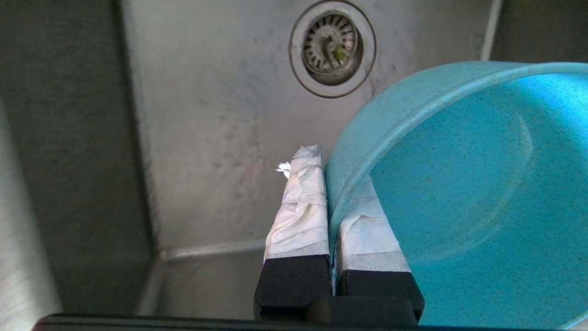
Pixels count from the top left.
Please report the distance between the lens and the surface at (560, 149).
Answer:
I'd say 12.3cm.
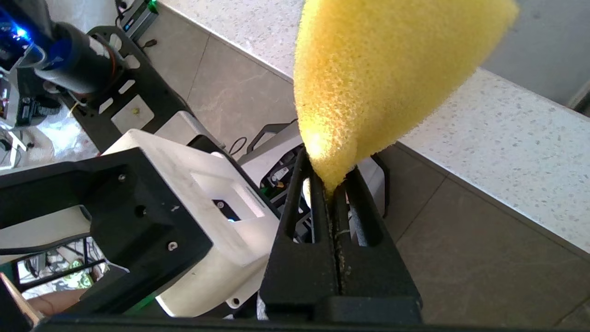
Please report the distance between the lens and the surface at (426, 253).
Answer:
I'd say 119.0cm.
